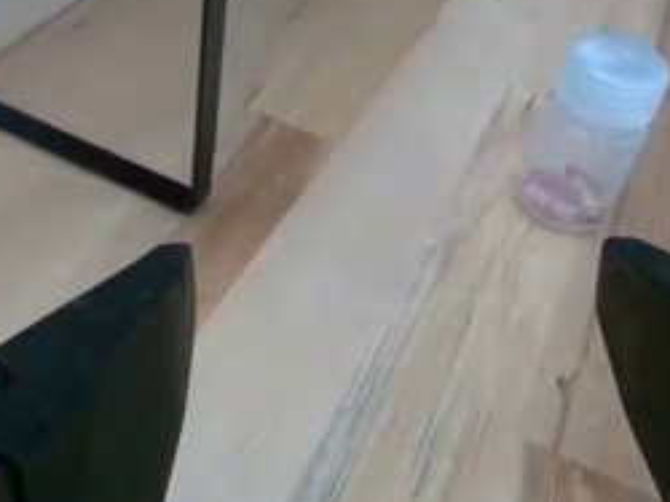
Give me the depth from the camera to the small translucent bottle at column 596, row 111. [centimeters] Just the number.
26.9
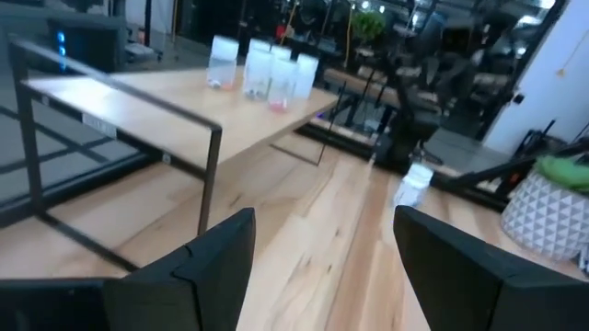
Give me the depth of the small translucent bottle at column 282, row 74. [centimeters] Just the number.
36.8
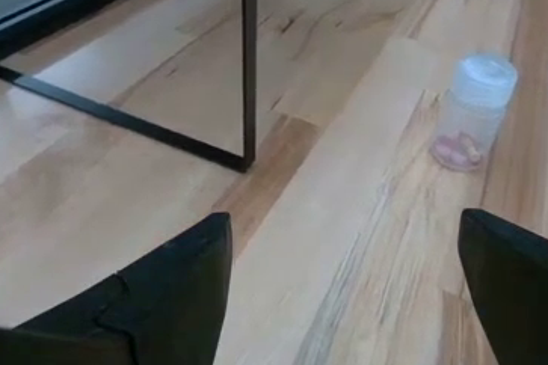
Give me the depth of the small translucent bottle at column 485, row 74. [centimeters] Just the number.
25.8
